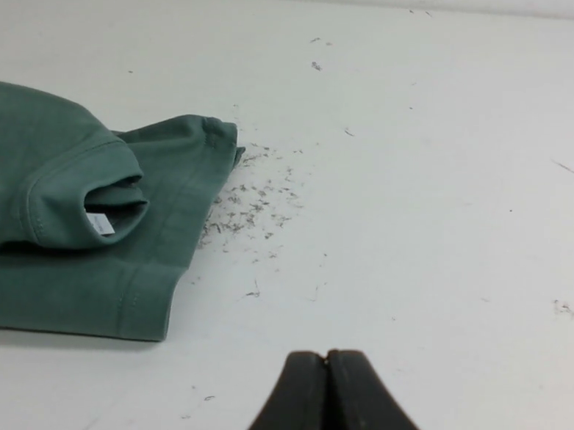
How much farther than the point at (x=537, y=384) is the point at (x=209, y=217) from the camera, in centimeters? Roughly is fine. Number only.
11
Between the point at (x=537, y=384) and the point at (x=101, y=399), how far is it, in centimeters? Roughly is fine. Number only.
20
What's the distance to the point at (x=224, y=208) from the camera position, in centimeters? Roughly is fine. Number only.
44
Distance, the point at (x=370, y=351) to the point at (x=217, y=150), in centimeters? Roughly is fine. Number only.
20
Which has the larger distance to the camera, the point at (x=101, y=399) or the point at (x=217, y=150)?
point at (x=217, y=150)
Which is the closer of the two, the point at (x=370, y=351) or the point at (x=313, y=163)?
point at (x=370, y=351)
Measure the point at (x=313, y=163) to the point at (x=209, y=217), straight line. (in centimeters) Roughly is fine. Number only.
10
